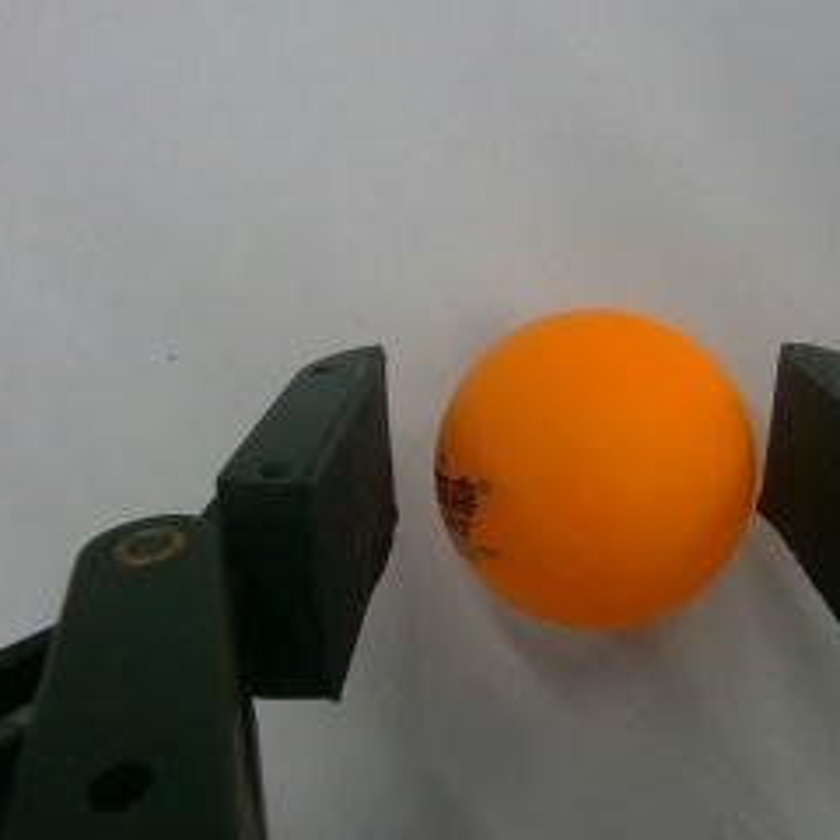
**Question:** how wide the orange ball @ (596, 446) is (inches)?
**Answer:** About 1.4 inches

